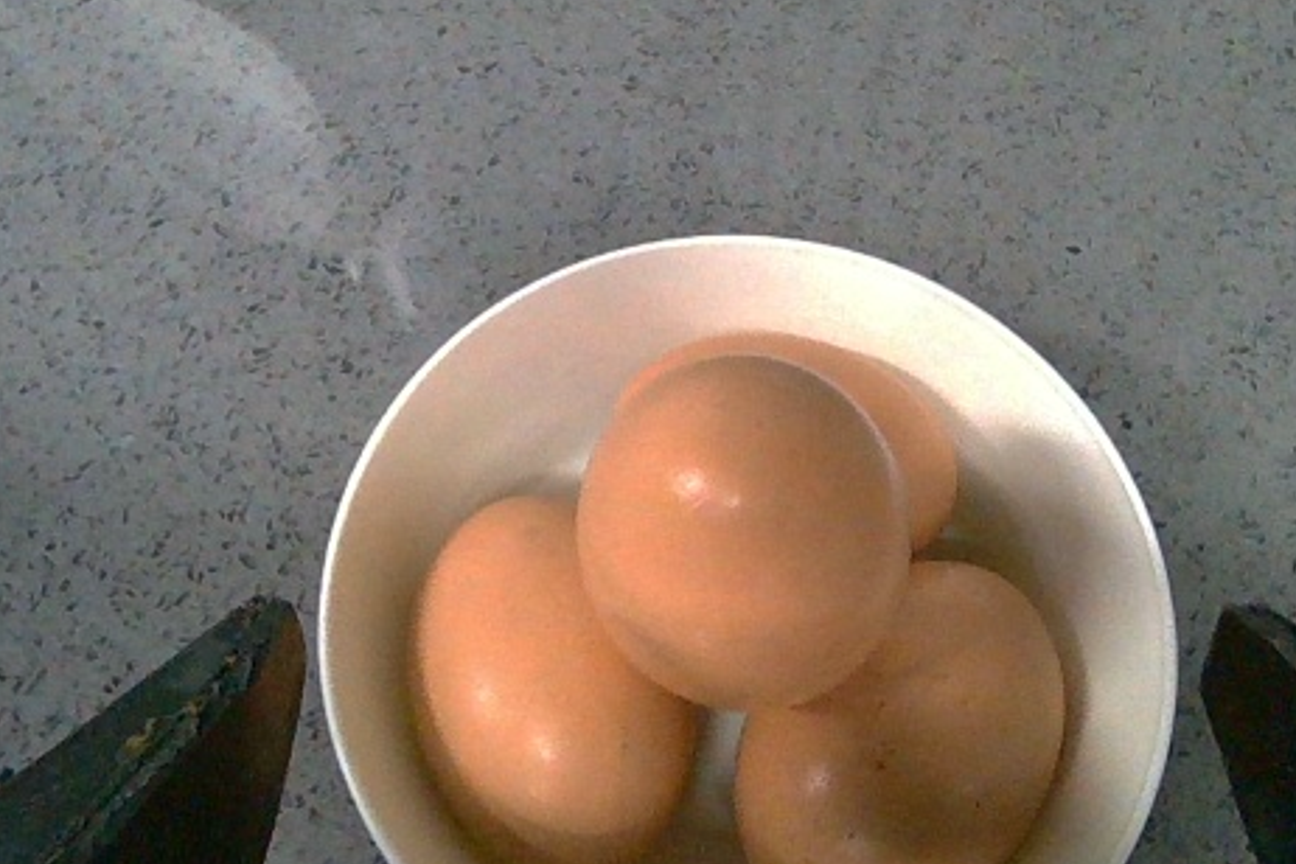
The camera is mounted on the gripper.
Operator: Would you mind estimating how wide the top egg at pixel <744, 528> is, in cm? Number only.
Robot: 3.9
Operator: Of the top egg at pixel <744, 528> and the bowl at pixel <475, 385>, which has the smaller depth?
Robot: top egg
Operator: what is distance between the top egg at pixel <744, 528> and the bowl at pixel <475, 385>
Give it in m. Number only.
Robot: 0.064
